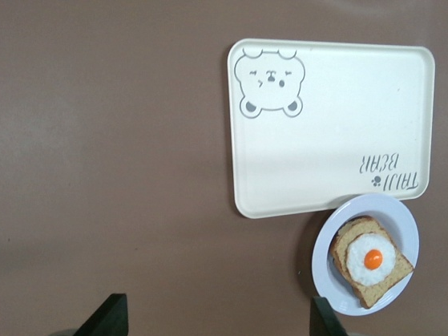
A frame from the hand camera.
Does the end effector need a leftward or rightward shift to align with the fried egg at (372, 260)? Right.
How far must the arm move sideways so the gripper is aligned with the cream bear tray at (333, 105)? 6.5 inches right.
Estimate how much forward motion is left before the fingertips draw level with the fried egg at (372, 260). Approximately 13.9 inches.
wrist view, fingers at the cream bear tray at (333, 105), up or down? Up.
